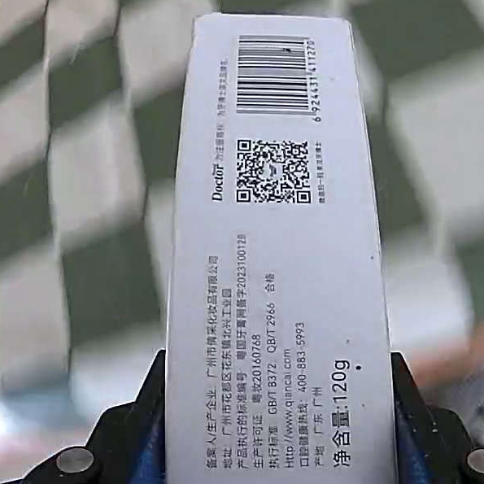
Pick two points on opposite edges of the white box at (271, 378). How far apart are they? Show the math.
True size ~ 4.5 cm
Edge pixels: (166, 381), (390, 375)
Size in pixels = sqrt((390 - 166)**2 + (381 - 375)**2) = 224 px
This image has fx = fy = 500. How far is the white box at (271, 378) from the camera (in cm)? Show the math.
Depth = focal length * true size / size in pixels = 500 * 4.5 / 224 = 10.0 cm
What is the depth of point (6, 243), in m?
0.327
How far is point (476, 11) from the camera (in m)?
0.251
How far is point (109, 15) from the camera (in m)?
0.350
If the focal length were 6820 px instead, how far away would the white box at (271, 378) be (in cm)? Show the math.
Depth = focal length * true size / size in pixels = 6820 * 4.5 / 224 = 137.0 cm
